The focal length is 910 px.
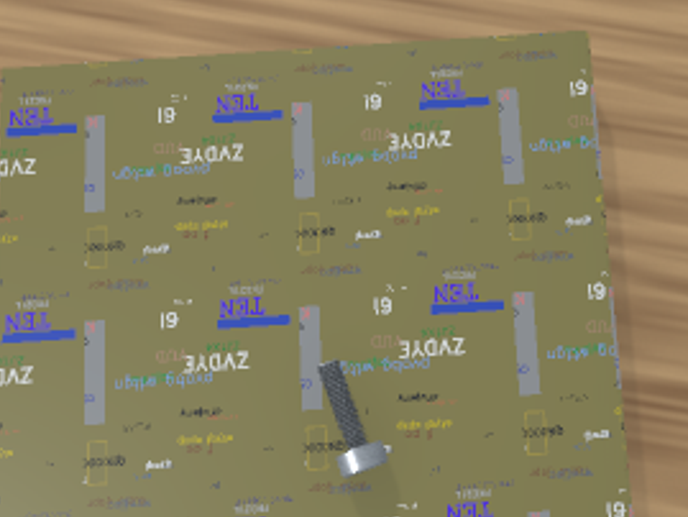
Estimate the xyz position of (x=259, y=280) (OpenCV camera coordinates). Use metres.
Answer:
(-0.020, 0.006, 0.236)

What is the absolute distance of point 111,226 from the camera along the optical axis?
0.802ft

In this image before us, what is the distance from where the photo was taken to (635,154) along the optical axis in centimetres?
24.8

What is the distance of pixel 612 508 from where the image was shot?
0.693 ft

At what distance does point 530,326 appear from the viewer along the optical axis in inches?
8.76

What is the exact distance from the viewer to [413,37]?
265 millimetres

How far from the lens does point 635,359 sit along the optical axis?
237 mm

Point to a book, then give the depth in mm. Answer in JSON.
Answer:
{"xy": [226, 321], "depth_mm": 235}

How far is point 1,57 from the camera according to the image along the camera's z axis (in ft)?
0.93

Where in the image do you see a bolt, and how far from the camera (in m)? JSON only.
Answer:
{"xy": [349, 423], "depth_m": 0.217}

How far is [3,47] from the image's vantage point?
0.28 meters
